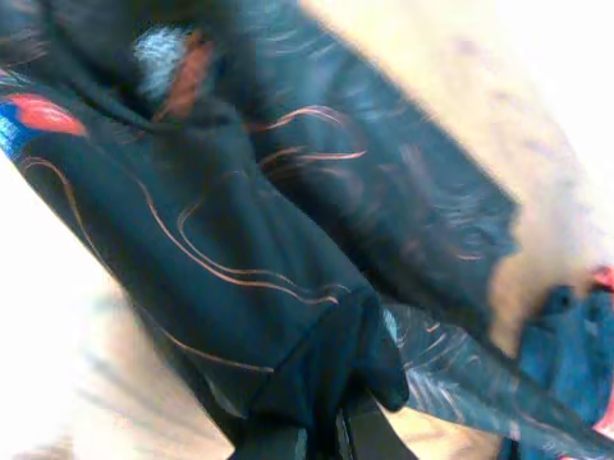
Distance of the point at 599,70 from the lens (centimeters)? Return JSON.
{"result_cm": 54}
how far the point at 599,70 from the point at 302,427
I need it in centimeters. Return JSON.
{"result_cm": 67}
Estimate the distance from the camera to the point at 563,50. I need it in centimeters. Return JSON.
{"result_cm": 54}
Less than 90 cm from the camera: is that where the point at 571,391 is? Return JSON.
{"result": true}
